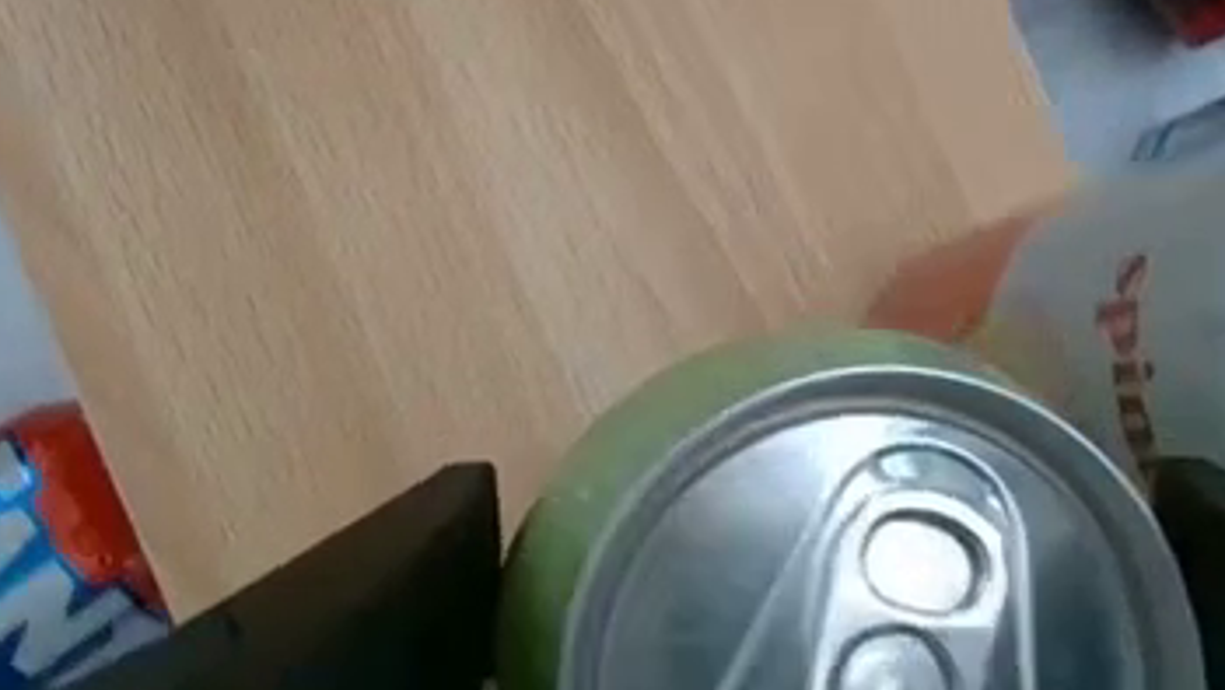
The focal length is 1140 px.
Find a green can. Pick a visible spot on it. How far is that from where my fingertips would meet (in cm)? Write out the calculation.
Where the fingertips would meet: at (835, 532), depth ≈ 10.9 cm
Green can: at (834, 593), depth ≈ 9.0 cm
Ahead = object depth - fingertip depth = 9.0 - 10.9 = -1.9 cm
Right of the fingertips ≈ -0.2 cm
Down from the fingertips ≈ 0.2 cm
Total distance = √(ahead² + right² + down²) = √((-1.9)² + (-0.2)² + 0.2²) = 1.9 cm
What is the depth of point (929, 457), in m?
0.095
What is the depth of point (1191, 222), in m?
0.133
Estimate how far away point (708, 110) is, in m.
0.224
